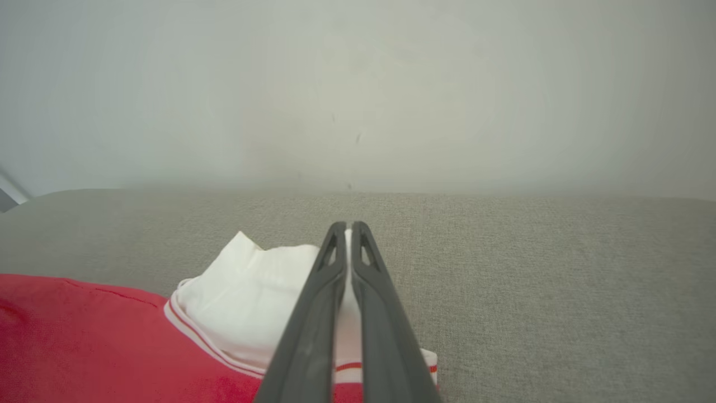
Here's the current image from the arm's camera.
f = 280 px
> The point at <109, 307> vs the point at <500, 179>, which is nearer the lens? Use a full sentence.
Looking at the point at <109, 307> and the point at <500, 179>, the camera sits closer to the point at <109, 307>.
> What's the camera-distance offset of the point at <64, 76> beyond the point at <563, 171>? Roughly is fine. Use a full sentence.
Relative to the point at <563, 171>, the point at <64, 76> is further back by 0.08 metres.
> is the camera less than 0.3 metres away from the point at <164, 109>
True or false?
false
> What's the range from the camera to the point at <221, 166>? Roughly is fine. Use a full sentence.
The point at <221, 166> has a depth from the camera of 0.52 metres.
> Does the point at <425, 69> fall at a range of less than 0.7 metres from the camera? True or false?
true
